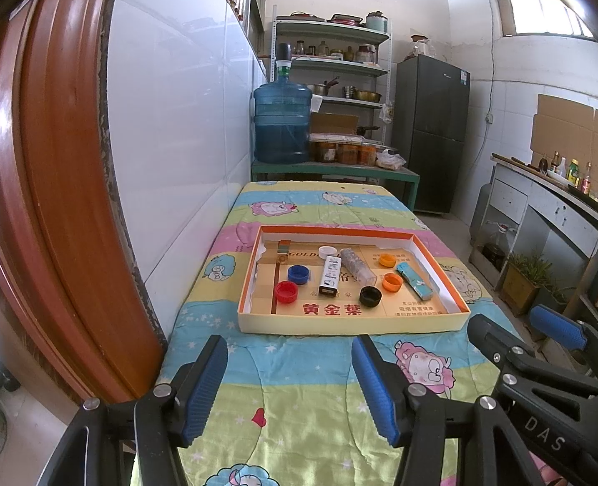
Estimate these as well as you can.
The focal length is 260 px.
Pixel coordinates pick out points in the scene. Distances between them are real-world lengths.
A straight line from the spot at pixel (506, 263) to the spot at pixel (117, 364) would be 165.8 cm long.
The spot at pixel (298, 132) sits 111.2 cm from the camera.
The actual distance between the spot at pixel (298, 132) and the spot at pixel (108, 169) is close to 105.6 cm.
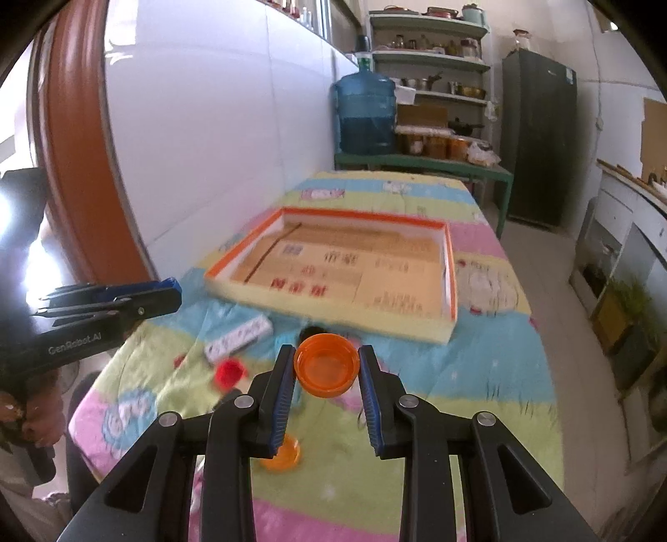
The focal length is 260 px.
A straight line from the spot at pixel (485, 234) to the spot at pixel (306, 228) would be 33.9 cm long.
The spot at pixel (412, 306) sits 28.1 cm from the camera.
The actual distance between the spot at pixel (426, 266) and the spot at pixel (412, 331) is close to 12.8 cm.
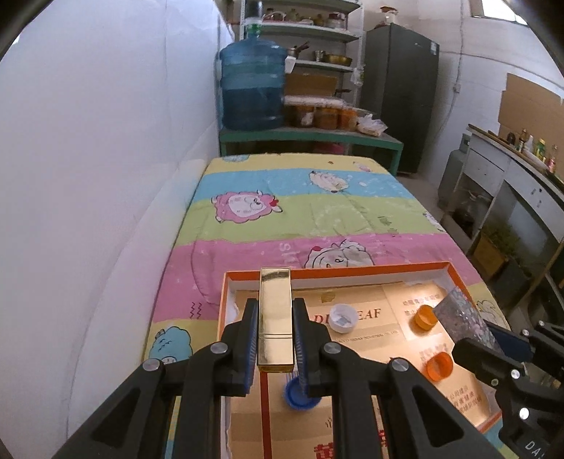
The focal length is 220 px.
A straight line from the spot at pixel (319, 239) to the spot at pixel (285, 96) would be 78.8 cm long.
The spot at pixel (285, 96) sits 84.2 cm from the camera.
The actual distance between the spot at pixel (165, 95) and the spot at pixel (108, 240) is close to 24.9 cm.
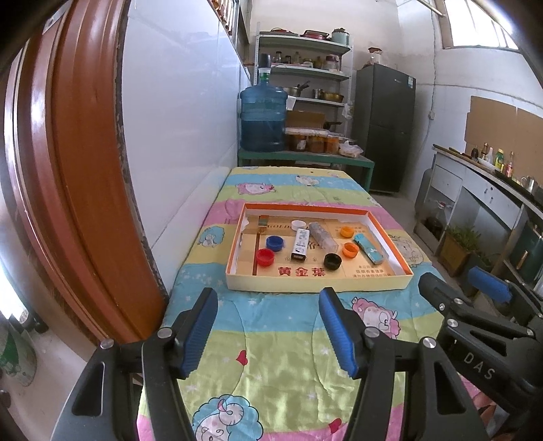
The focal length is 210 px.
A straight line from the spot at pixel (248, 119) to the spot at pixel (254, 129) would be 6.2 cm long.
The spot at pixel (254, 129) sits 105.0 cm from the camera.
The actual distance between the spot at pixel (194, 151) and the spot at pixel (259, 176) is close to 37.4 cm.
